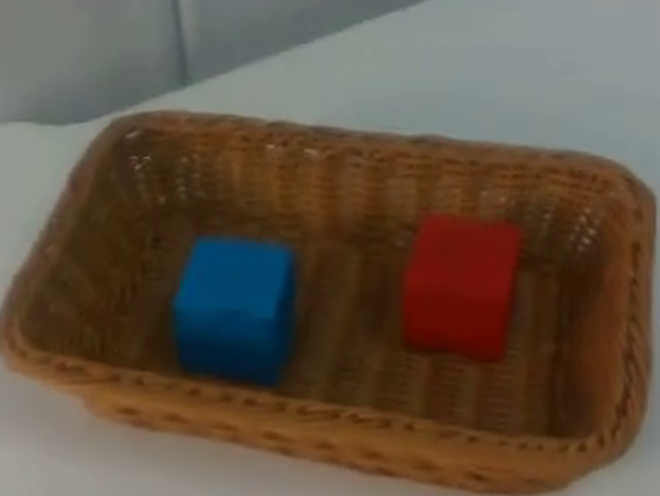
What's your best estimate of how long the basket at pixel 331,443 is, in inches? Leave out the unit. 11.6
What distance is the basket at pixel 331,443 from the camera at, in inches? Leave out the unit. 22.2
